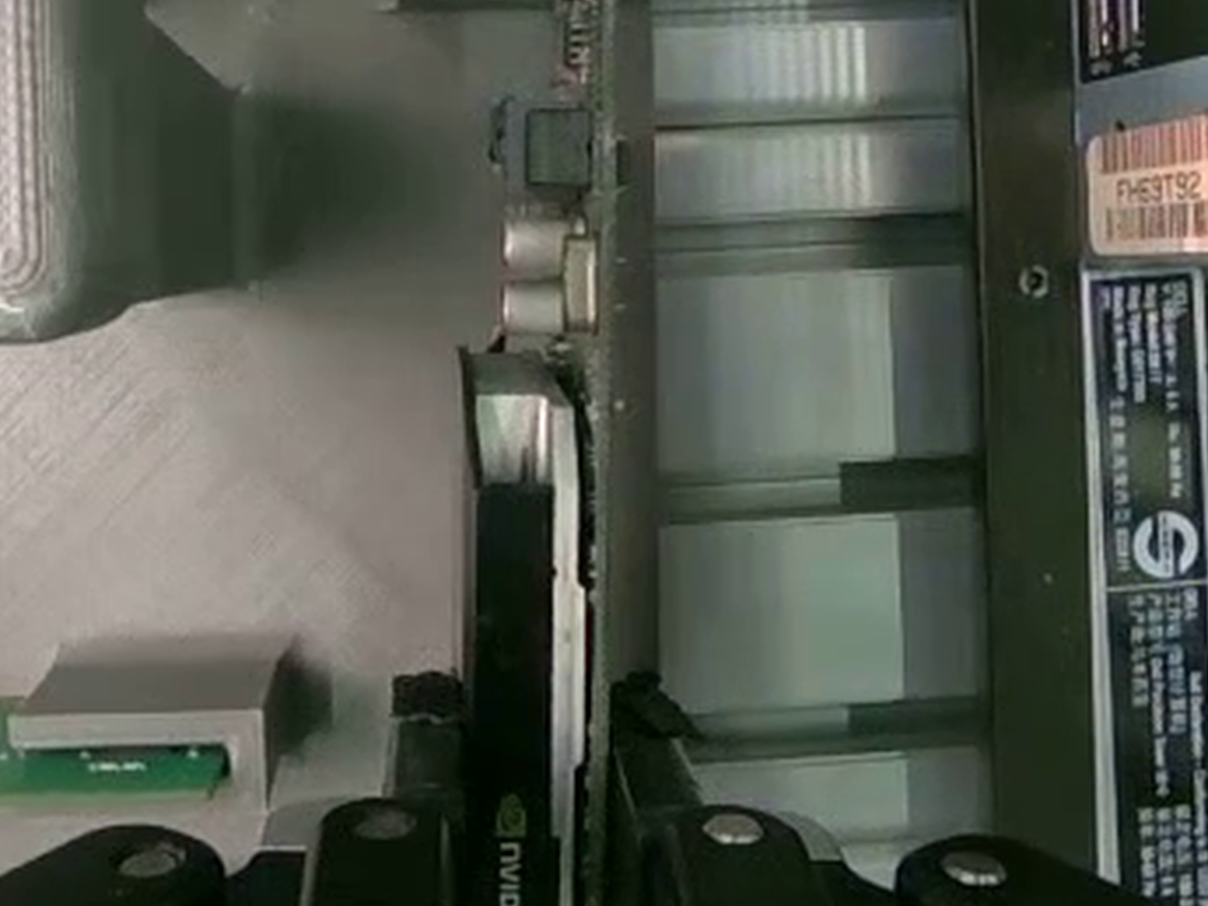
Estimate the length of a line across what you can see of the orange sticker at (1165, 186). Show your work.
Physical span ≈ 1.8 cm
Endpoints: (1165, 120), (1165, 257)
Apparent span = 257 - 120 = 137 px
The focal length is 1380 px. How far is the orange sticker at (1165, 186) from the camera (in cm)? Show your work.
Distance from the camera = focal length * physical span / apparent span = 1380 * 1.8 / 137 = 18.1 cm
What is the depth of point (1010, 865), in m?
0.100
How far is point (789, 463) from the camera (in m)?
0.225
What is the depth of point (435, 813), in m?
0.106
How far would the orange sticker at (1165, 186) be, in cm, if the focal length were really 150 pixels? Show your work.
Distance from the camera = focal length * physical span / apparent span = 150 * 1.8 / 137 = 2.0 cm
